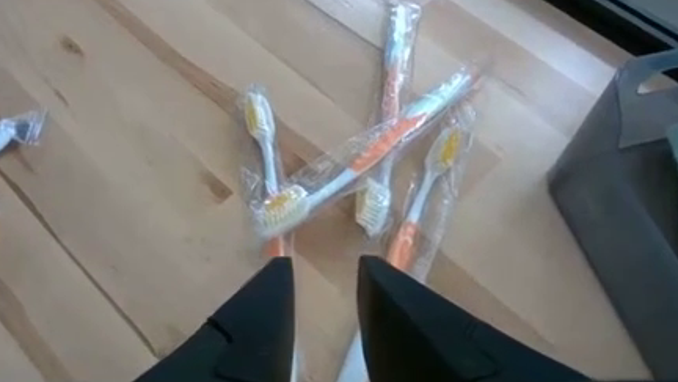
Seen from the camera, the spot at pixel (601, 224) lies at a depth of 28.0 cm.
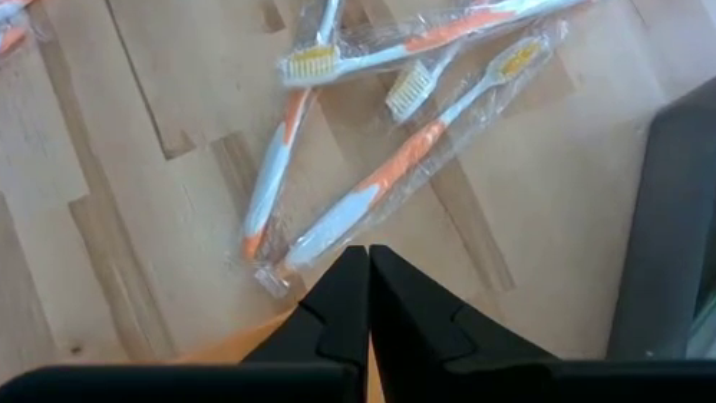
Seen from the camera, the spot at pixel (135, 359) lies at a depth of 23.4 cm.
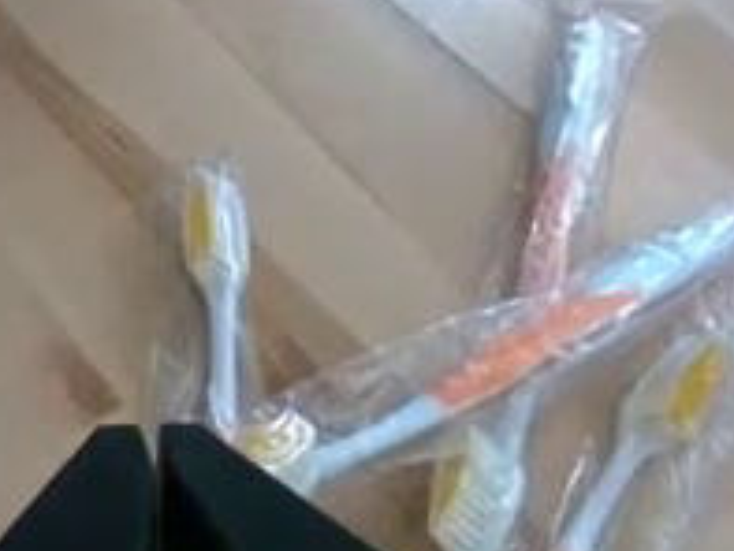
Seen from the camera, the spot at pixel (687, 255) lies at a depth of 31.5 cm.
